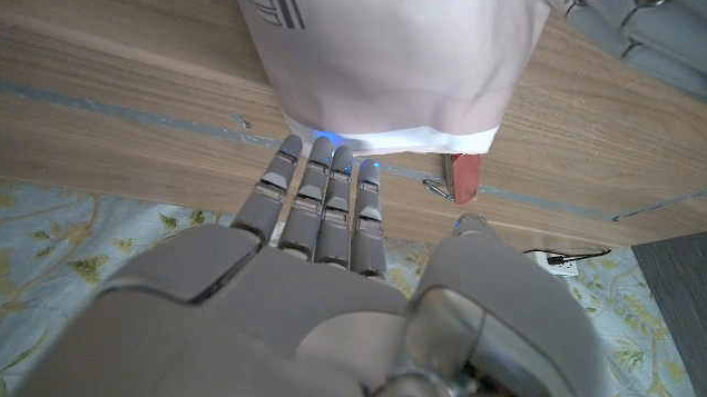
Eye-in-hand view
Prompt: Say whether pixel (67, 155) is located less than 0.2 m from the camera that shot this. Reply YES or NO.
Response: NO

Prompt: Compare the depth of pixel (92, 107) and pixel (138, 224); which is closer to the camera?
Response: Pixel (92, 107)

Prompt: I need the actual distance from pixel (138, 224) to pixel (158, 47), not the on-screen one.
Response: Approximately 0.395 m

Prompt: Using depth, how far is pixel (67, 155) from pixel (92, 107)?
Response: Approximately 0.148 m

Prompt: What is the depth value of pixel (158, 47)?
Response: Approximately 0.197 m

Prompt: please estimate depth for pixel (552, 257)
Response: Approximately 0.619 m

